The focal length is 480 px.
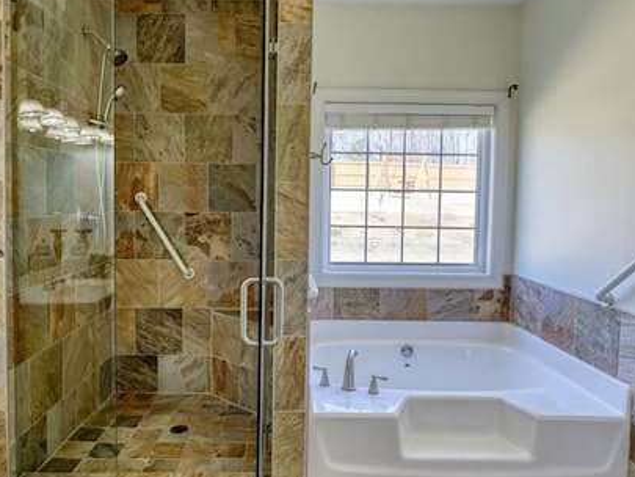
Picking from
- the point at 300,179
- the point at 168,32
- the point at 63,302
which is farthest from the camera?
the point at 168,32

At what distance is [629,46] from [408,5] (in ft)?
4.50

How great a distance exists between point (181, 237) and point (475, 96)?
217 cm

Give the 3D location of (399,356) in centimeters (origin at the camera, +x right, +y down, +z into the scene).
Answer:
(53, 77, 319)

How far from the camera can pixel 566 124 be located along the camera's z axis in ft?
9.01

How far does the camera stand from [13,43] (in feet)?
6.28

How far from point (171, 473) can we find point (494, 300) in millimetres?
2275

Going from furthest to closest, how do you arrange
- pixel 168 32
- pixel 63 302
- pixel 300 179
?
pixel 168 32, pixel 63 302, pixel 300 179

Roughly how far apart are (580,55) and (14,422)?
329 centimetres

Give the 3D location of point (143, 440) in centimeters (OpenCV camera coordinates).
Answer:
(-93, 107, 254)

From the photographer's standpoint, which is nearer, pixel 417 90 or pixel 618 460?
pixel 618 460

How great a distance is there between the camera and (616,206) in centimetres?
236

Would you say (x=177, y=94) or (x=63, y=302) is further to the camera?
(x=177, y=94)

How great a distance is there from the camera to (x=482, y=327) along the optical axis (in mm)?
3290

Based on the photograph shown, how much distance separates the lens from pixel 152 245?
3078 mm

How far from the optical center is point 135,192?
3028 mm

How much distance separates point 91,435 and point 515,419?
215cm

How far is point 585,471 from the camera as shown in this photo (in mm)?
2228

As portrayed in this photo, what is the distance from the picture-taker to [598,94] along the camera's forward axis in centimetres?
249

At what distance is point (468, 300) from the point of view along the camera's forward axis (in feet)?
10.9

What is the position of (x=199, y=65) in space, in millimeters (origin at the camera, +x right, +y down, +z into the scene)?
(-760, -1116, 2990)

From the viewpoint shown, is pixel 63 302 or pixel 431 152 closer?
pixel 63 302

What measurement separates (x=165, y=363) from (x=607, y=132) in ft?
9.46
